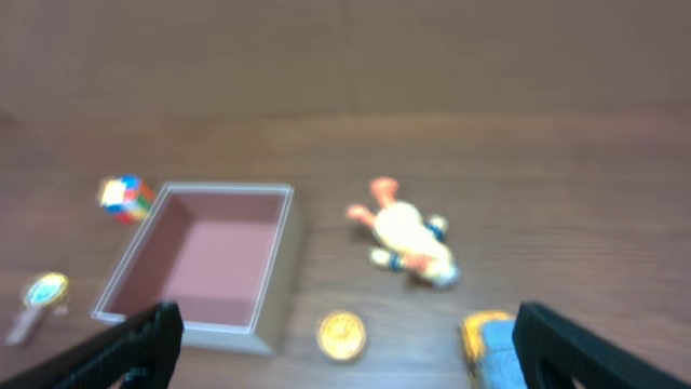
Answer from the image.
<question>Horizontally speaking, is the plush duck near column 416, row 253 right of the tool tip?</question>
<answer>Yep.</answer>
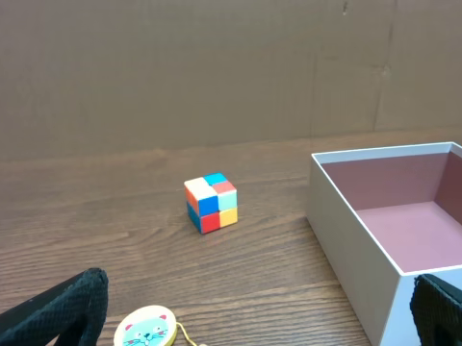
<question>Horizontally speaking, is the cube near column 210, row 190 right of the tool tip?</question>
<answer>Nope.</answer>
